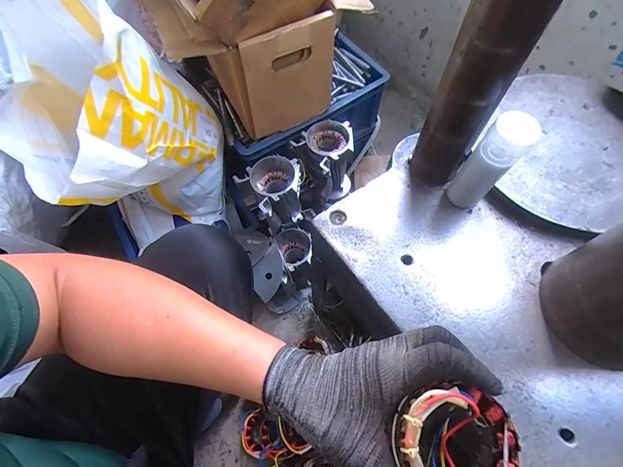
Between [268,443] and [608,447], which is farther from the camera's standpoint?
[268,443]

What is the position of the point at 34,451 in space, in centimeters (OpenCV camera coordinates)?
(-23.4, 18.4, 26.1)

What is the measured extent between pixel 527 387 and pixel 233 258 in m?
0.357

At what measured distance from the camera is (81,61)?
1.611 ft

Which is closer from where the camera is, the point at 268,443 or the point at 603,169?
the point at 603,169

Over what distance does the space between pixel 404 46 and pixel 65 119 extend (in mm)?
1030

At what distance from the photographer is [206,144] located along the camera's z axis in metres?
0.625

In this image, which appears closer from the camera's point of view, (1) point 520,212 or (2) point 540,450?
(2) point 540,450

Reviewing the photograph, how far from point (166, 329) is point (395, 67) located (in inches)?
48.12

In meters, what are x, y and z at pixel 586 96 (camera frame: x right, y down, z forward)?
(0.397, -0.197, 0.482)

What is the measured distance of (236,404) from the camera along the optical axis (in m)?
0.707

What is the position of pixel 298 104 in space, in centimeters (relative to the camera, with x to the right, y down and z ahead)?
(-2.7, -26.2, 67.0)

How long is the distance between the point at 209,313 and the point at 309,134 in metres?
0.511

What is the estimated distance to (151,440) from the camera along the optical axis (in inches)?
14.38

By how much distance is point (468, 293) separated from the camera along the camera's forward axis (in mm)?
374

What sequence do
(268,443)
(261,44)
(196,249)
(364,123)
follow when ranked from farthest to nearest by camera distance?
(364,123), (268,443), (261,44), (196,249)

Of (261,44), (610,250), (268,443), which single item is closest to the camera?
(610,250)

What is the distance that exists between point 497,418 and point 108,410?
390mm

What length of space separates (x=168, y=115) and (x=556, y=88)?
1.900 ft

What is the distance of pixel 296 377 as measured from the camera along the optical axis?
25.9 centimetres

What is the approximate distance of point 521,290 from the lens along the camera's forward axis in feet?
1.221

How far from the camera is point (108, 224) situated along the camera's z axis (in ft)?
2.566

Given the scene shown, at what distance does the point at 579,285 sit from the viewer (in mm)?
311
